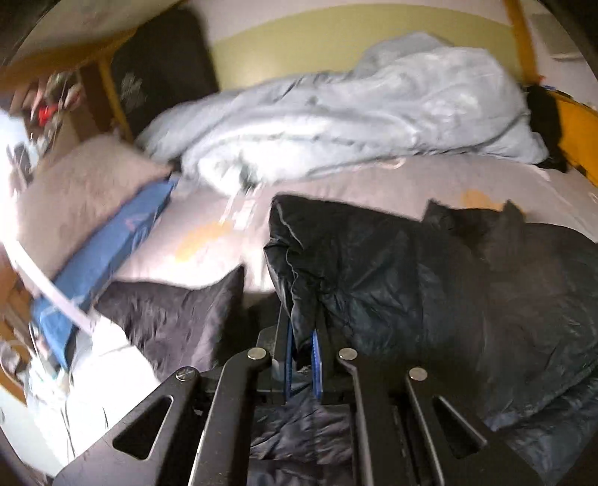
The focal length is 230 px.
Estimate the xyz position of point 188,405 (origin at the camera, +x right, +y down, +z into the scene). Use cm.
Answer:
(-3.3, 4.7, 5.1)

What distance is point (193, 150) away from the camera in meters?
0.58

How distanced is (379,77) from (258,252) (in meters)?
0.55

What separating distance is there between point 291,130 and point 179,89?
0.64 m

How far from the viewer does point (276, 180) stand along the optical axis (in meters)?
0.55

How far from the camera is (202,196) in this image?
0.63 m

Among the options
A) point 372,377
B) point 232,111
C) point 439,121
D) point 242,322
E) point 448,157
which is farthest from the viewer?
point 232,111

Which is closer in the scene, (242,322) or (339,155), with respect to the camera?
(242,322)

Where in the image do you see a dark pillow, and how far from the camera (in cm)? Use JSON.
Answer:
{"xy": [175, 322], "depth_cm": 27.5}

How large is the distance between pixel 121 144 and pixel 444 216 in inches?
36.77

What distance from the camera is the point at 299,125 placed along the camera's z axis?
1.555ft

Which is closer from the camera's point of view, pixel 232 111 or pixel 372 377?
pixel 372 377

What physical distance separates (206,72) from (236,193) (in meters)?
0.61

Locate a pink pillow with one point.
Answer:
[74,201]

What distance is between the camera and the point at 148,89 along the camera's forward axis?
2.131ft

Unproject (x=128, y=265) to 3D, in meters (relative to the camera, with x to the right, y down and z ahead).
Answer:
(-0.435, 0.042, 0.474)

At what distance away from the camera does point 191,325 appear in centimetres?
25.5

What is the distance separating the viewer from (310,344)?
90 millimetres

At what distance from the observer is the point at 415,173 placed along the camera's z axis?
43.4cm
